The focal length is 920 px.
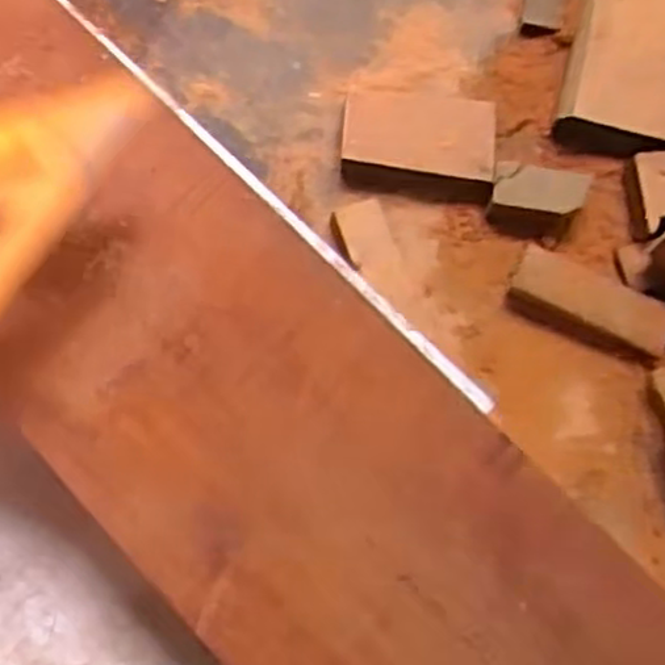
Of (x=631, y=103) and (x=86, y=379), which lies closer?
(x=86, y=379)

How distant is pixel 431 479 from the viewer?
0.479 m

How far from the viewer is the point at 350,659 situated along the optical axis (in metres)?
0.463

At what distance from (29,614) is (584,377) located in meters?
0.745

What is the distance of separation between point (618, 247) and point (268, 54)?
0.501m

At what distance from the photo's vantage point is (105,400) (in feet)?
1.587

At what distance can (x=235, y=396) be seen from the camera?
0.484 m

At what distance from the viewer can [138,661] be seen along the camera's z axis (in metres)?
0.509

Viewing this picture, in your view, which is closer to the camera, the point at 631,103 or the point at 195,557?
the point at 195,557

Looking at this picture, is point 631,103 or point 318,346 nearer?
point 318,346

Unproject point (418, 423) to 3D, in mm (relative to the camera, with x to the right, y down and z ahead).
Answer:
(44, 47, 486)

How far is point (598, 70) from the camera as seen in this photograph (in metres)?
1.125

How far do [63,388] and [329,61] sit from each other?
0.803 meters

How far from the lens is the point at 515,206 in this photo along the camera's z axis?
108.5cm

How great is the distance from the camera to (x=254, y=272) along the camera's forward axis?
0.501m

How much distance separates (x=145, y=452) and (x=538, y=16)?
0.912 metres

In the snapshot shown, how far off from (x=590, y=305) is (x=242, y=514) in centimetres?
71.6

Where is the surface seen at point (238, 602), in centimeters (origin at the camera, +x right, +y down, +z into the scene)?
(-4.7, 13.2, 46.0)

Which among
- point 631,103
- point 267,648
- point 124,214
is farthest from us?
point 631,103

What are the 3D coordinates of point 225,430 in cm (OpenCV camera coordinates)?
(-5.6, 5.1, 47.9)

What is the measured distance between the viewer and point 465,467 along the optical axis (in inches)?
18.94

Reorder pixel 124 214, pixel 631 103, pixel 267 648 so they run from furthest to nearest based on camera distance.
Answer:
pixel 631 103
pixel 124 214
pixel 267 648

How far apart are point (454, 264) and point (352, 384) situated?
0.659m
